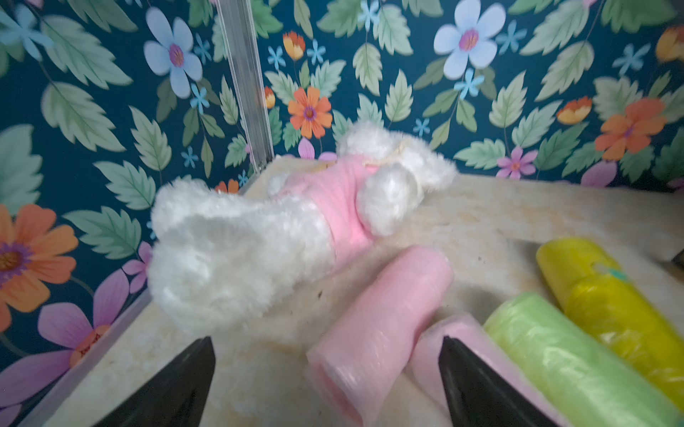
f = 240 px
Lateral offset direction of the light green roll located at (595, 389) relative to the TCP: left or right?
right
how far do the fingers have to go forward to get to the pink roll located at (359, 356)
3.6 cm
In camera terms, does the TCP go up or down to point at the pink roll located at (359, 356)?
down
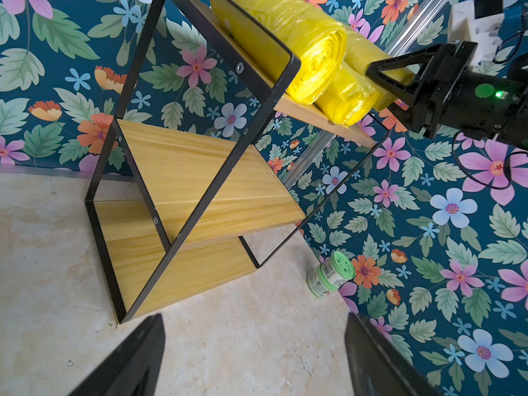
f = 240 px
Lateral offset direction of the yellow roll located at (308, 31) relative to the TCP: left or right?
right
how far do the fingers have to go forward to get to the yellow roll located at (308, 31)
13.7 cm
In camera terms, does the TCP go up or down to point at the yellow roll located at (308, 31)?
up
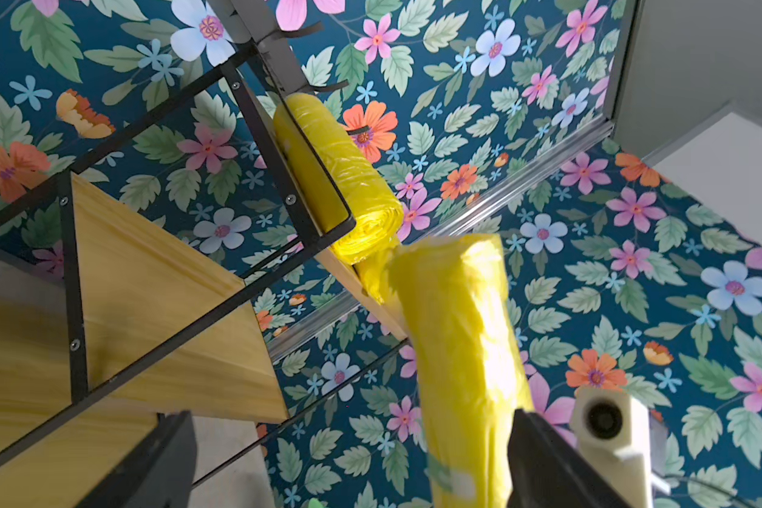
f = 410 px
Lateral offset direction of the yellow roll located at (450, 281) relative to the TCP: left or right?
right
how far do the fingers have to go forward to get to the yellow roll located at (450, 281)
7.7 cm
